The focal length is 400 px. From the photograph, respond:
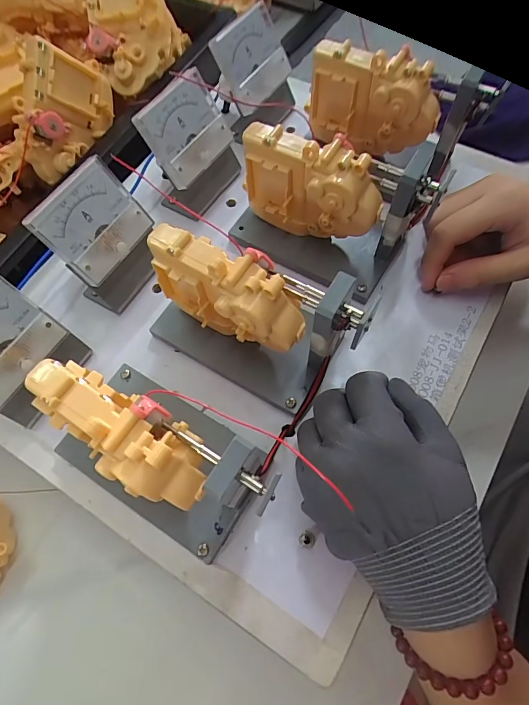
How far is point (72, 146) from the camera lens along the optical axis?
1.078ft

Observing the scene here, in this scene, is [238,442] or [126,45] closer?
[238,442]

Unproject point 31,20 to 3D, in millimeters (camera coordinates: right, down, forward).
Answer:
(-199, -283, 340)

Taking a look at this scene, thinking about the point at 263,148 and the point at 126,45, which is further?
the point at 126,45

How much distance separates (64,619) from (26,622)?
0.03 meters

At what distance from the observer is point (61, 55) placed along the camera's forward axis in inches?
12.08

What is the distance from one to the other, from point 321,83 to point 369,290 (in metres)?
0.16

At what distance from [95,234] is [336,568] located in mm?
256

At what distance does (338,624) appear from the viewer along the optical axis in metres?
0.21

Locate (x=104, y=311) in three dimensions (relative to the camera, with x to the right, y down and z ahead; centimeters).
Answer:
(-12.0, -3.1, 29.9)

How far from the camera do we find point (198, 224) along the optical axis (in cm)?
33.2

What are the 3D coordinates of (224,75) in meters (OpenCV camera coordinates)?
(-0.031, -0.220, 0.317)

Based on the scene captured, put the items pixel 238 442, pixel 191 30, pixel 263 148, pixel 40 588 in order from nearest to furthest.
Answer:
pixel 238 442, pixel 263 148, pixel 40 588, pixel 191 30

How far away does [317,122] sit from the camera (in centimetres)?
32.2

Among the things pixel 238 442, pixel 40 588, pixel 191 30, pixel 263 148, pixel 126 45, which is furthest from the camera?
pixel 191 30

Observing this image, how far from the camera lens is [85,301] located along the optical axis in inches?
11.91

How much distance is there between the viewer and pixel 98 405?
188mm

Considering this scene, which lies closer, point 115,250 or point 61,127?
point 115,250

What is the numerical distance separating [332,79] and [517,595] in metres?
0.47

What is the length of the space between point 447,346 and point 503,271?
62mm

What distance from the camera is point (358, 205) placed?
247 mm

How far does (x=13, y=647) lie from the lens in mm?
271

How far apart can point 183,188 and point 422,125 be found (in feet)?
0.59
